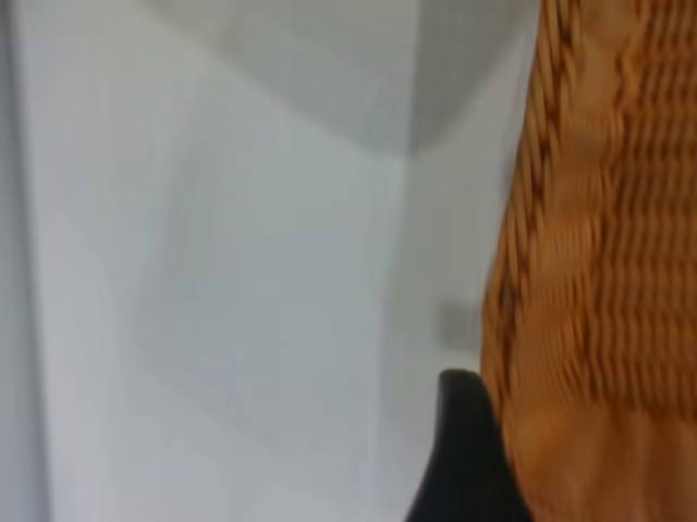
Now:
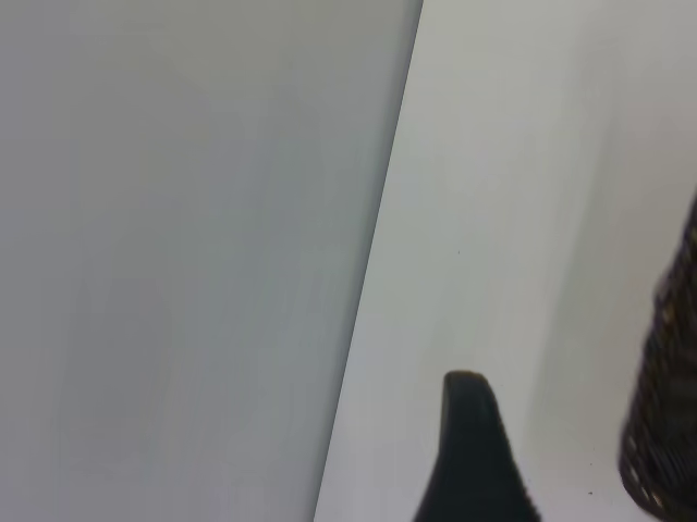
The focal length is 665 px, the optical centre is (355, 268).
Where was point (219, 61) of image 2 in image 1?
out of view
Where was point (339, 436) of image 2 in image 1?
[51, 480]
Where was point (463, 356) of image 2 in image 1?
[201, 341]
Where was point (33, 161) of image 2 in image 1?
out of view
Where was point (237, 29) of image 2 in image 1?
out of view
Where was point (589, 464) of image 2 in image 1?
[402, 470]
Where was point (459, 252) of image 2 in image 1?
[162, 182]
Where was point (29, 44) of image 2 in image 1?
out of view
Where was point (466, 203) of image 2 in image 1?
[157, 100]
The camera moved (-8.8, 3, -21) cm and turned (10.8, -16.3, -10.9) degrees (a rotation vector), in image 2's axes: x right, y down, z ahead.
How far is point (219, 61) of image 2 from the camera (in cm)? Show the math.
Match in image 1: out of view, so can't triangulate
Estimated depth ~ 57.3 cm
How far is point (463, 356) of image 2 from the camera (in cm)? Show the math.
Match in image 1: (201, 341)
Lens distortion: small
With the camera's turn undone = (201, 341) rotated by (-10.8, 16.3, 10.9) degrees = (367, 455)
Shift in y = 455 - 356 = 99 px
Pixels from centre = 455 - 268 = 187 px
Depth = (focal length * move down - pixels from centre * move ahead) / shift = (665 * 3 - 187 * (-21)) / 99 = (1995 - (-3927)) / 99 = 5922 / 99 = 59.8 cm
